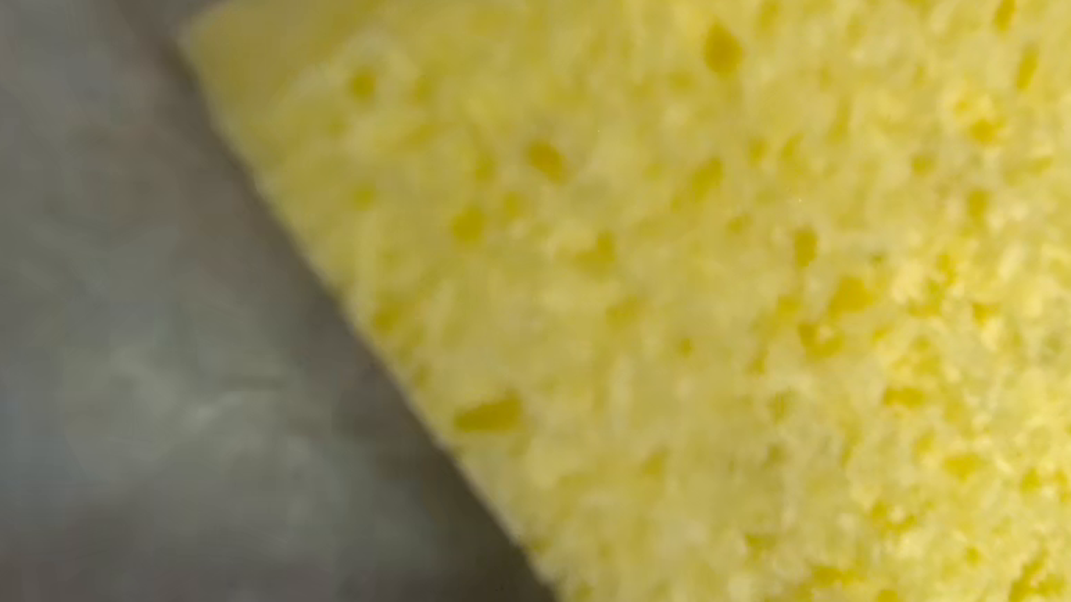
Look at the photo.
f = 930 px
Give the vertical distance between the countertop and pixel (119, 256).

0.000 m.

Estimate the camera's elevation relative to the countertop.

0.056 m.

